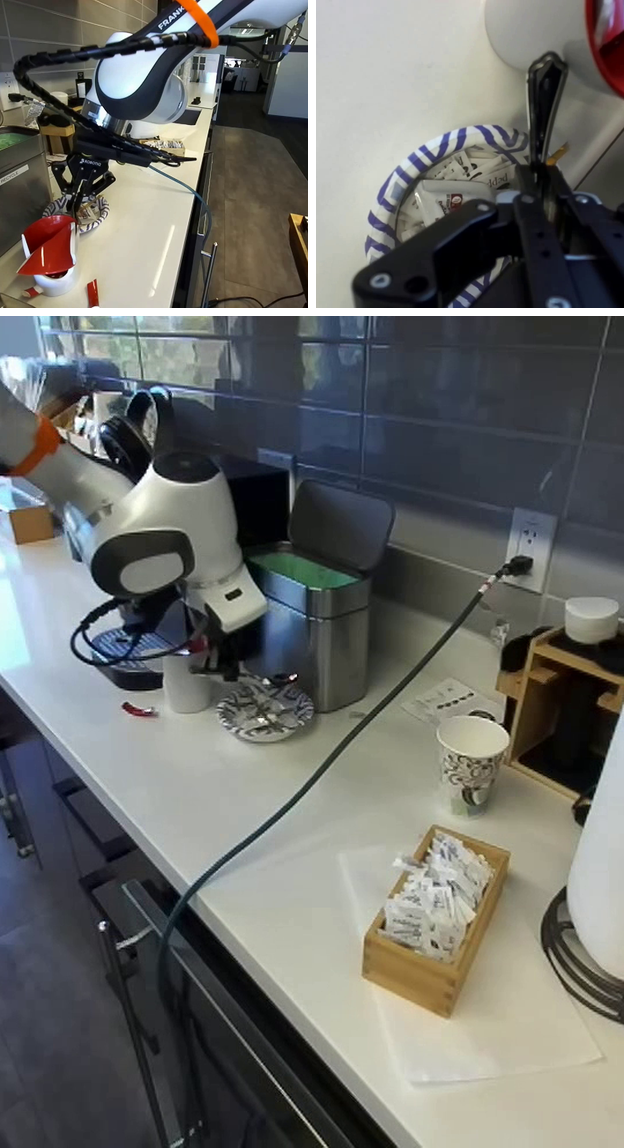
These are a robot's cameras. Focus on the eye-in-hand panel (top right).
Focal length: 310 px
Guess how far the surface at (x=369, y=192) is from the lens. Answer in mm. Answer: Approximately 217 mm
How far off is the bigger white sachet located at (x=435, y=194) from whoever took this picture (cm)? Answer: Approximately 21.2 cm
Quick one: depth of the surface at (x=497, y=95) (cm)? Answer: Approximately 23.1 cm
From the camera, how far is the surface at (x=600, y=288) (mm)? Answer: Approximately 83 mm
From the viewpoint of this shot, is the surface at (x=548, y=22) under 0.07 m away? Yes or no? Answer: No
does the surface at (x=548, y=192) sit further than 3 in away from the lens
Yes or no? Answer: Yes
